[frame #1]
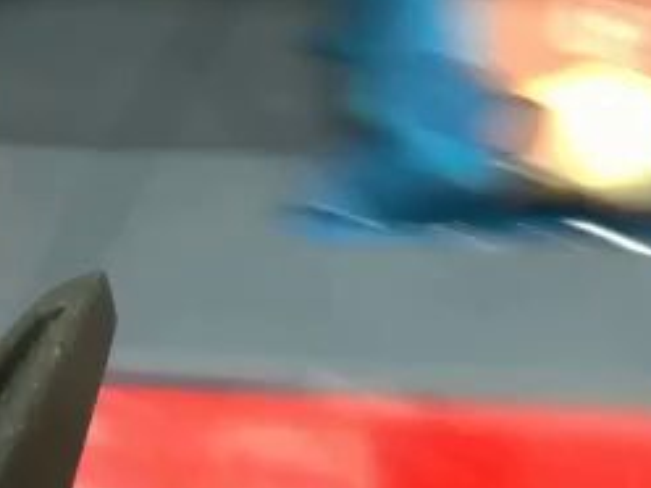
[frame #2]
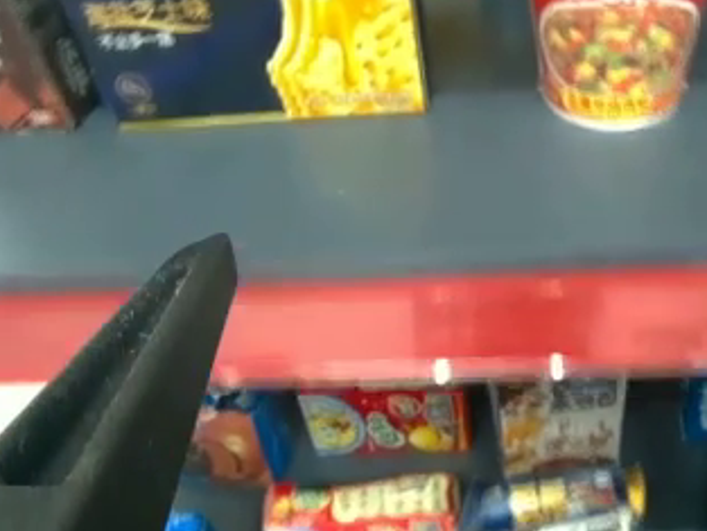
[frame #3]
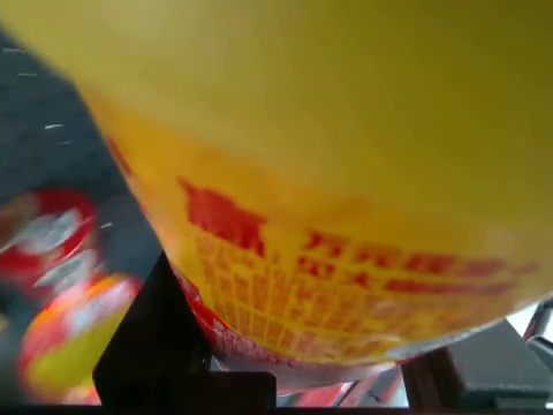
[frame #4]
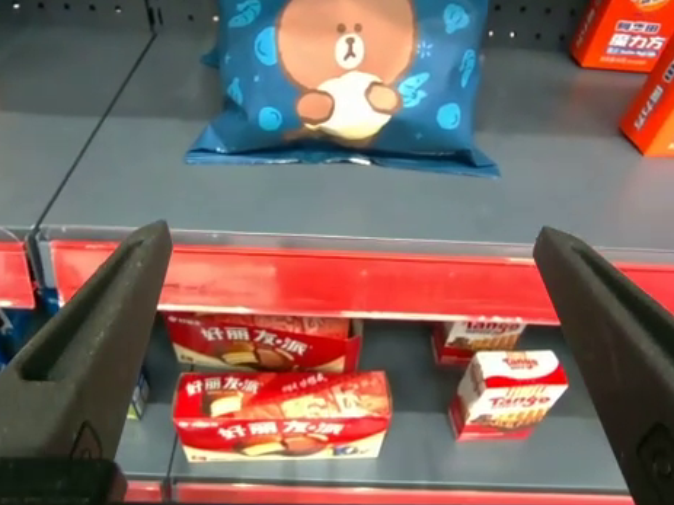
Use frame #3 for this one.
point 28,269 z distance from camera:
30.2 centimeters
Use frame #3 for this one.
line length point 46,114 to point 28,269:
14.0 centimeters
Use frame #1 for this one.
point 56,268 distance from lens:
31.0 centimeters
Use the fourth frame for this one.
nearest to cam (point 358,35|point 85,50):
Point 358,35
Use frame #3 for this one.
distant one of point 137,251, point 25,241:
Point 137,251
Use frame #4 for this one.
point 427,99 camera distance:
30.2 centimeters
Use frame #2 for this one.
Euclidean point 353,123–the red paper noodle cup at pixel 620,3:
13.7 centimeters
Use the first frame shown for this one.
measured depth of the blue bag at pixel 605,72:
27.9 centimeters
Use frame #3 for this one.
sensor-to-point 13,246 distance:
31.5 centimeters
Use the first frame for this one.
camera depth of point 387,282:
29.4 centimeters
